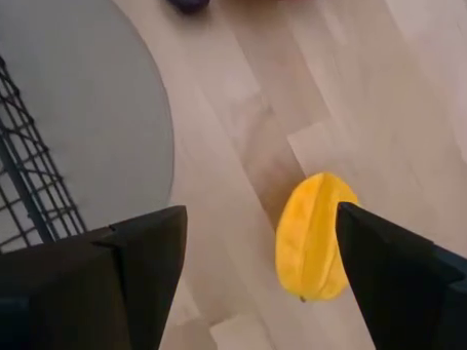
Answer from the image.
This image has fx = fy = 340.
1. What's the fingertip-to-target distance if the target is the yellow star fruit at (312,236), in inches?
6.2 inches
